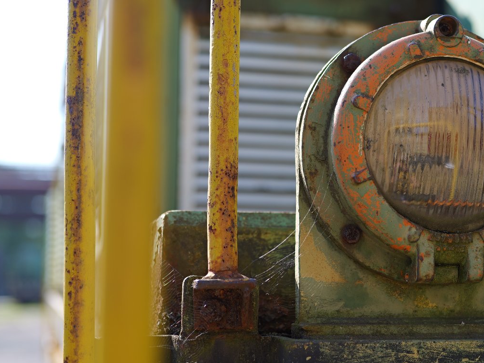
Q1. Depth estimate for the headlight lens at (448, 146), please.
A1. Approx. 99.5 centimetres.

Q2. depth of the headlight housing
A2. Approx. 99.1 centimetres.

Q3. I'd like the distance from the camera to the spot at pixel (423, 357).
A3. Approx. 94.7 centimetres.

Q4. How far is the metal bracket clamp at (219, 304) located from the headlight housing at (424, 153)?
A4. Approx. 25.5 centimetres.

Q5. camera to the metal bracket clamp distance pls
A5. Approx. 94.6 centimetres.

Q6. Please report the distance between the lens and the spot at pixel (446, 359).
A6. Approx. 95.3 centimetres.

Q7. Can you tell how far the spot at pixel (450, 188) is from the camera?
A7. Approx. 100.1 centimetres.

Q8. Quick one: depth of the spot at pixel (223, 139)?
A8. Approx. 94.2 centimetres.

